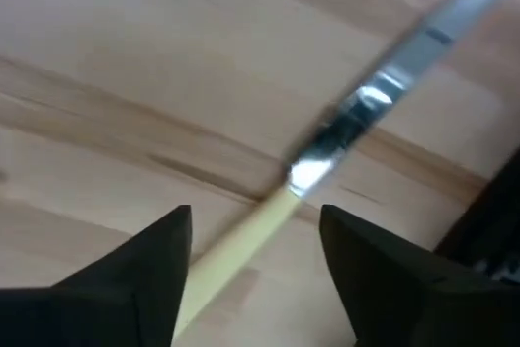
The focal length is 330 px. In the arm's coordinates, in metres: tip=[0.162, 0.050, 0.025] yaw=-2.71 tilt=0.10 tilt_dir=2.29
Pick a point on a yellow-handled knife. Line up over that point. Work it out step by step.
Yellow-handled knife: pixel (315, 179)
Where the gripper would land: (254, 171)
Error right in the image ≈ 0.027 m
Error up in the image ≈ -0.004 m
Image right, in the arm's axes = (cos(yaw), sin(yaw)) = (cos(-2.71), sin(-2.71)) = (-0.908, -0.418)
Image up, in the arm's axes = (-sin(yaw), cos(yaw)) = (0.418, -0.908)
Move = error right × image right + error up × image up = 0.027 × (-0.908, -0.418) + (-0.004) × (0.418, -0.908) = (-0.026, -0.008) m
Goal = tip + move = (0.162, 0.050) + (-0.026, -0.008) = (0.136, 0.042) m
Distance to move = √((-0.026)² + (-0.008)²) = 0.027 m
Lined up to begin with (within 0.02 m)? 0.027 ≥ 0.02, so no
